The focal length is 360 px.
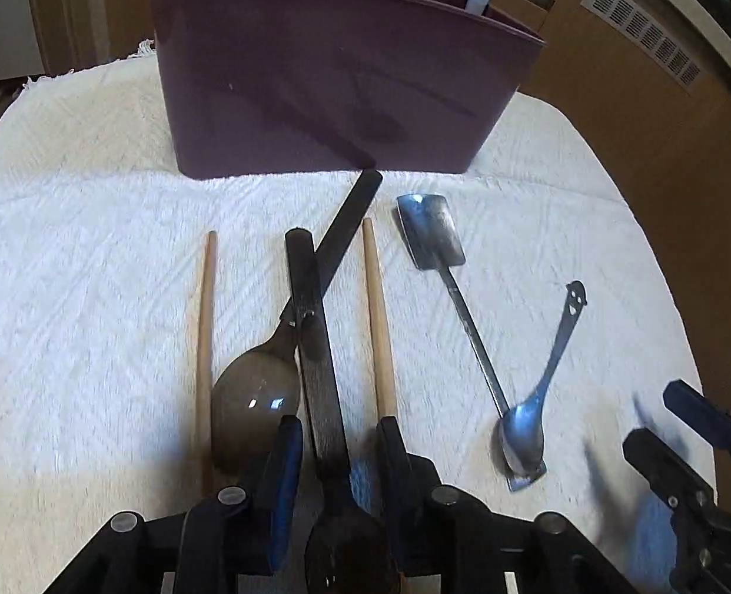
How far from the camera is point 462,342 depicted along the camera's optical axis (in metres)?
0.161

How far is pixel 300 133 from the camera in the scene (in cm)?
16.4

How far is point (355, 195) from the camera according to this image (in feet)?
0.606

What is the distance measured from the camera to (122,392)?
112 mm

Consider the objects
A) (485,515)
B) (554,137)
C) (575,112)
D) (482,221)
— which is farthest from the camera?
(575,112)

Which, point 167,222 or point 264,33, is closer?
point 264,33

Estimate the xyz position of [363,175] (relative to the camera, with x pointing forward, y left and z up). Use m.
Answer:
(0.194, 0.000, 0.067)

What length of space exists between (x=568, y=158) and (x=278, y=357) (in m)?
0.318

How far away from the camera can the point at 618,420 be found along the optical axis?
16.6 cm

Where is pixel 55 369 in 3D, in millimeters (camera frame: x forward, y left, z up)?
(107, 127, -26)

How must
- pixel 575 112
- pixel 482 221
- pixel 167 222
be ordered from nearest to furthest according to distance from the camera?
pixel 167 222 → pixel 482 221 → pixel 575 112

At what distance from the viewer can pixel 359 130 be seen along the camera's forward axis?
17.1cm

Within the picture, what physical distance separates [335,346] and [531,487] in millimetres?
110

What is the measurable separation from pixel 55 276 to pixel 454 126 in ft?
0.717

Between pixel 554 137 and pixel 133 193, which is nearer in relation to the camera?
pixel 133 193

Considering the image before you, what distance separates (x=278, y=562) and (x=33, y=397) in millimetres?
125

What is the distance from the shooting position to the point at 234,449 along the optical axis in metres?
0.112

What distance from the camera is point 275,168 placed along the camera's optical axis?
17.9 cm

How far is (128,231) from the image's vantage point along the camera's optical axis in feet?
0.475

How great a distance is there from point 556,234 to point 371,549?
219mm

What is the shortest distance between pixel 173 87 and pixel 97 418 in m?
0.139

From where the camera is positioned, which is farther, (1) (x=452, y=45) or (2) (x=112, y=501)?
(1) (x=452, y=45)

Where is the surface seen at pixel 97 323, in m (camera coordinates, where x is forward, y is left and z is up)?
(0.121, 0.112, -0.008)
